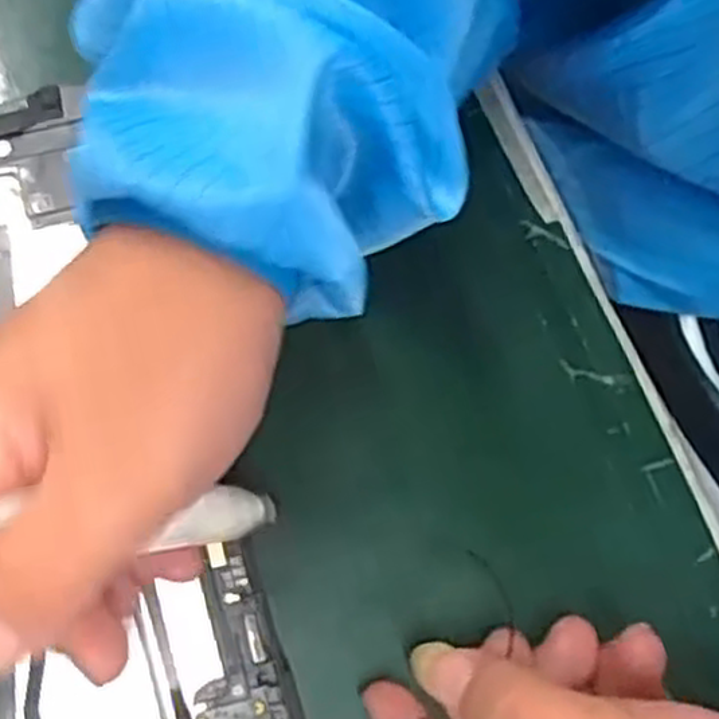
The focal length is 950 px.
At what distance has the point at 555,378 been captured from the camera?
1.026 ft

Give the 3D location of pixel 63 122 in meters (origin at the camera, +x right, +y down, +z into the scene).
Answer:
(-0.090, -0.072, 0.275)

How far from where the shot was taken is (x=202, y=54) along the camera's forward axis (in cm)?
20.2

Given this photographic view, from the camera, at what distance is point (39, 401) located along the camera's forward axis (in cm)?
18.5

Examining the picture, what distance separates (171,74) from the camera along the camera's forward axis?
0.683 ft

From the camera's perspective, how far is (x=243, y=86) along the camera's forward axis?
0.642 feet

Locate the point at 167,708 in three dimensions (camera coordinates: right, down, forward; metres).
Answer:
(-0.050, 0.087, 0.245)

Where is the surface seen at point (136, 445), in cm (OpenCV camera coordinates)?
(-4.5, 1.7, 18.9)

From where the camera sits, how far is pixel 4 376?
0.185 metres

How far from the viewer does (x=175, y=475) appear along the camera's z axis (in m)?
0.192

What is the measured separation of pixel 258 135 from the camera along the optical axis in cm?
19.2

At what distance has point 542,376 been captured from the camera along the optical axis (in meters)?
0.313
